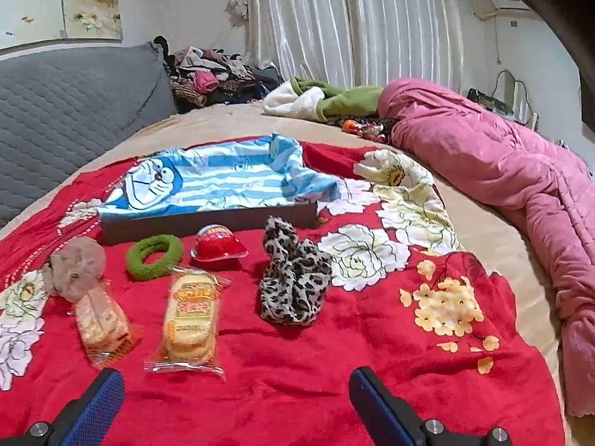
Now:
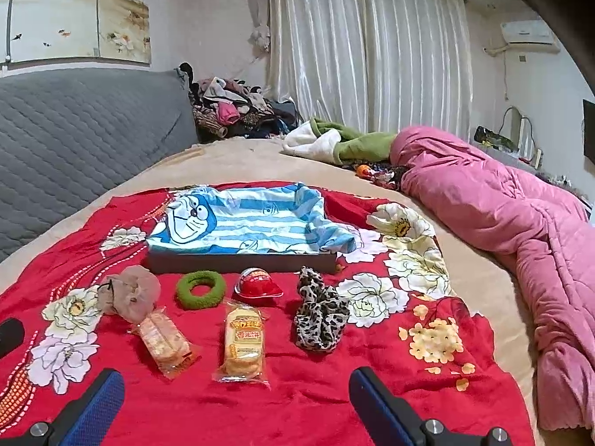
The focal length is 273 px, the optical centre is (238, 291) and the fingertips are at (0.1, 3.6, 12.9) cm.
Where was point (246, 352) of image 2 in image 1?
[189, 330]
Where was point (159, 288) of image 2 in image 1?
[104, 259]
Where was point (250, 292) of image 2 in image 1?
[208, 255]
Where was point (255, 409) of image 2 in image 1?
[204, 408]
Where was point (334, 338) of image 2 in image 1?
[311, 306]
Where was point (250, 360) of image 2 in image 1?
[194, 342]
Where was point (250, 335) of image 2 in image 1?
[197, 308]
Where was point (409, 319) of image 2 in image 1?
[412, 278]
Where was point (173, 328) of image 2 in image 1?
[108, 305]
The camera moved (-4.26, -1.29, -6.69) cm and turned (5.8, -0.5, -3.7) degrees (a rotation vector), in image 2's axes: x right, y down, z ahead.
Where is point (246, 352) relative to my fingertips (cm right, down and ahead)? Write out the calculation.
In image 1: (189, 330)
Lens distortion: small
Without the rotation = (189, 330) rotated by (-5.8, 0.5, 3.7) degrees = (187, 355)
Shift in x = 187 - 246 = -59 px
Pixels from centre = 187 - 238 = -51 px
Depth = (focal length * move right - pixels from centre * move ahead) / shift = (273 * (-4.26) - (-51) * (-6.69)) / (-59) = (-1162.98 - 341.19) / (-59) = -1504.17 / (-59) = 25.5 cm
Right of the camera = (x - centre x) * depth / focal length = (246 - 238) * 25.5 / 273 = 0.7 cm
Down from the camera = (y - centre y) * depth / focal length = (352 - 291) * 25.5 / 273 = 5.7 cm
Offset = (right, down, depth) - fingertips = (0.7, 5.7, 25.5) - (0.1, 3.6, 12.9) = (0.6, 2.1, 12.6) cm
Between the fingers? no
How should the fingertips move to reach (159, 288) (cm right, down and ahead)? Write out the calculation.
In image 1: (104, 259)
Lens distortion: too large to triangulate
Depth by eye: about 35.2 cm
Right of the camera: about -10.5 cm
Down from the camera: about -0.4 cm
Offset = (right, down, depth) - fingertips = (-10.5, -0.4, 35.2) - (0.1, 3.6, 12.9) = (-10.6, -4.0, 22.3) cm
Between the fingers? no
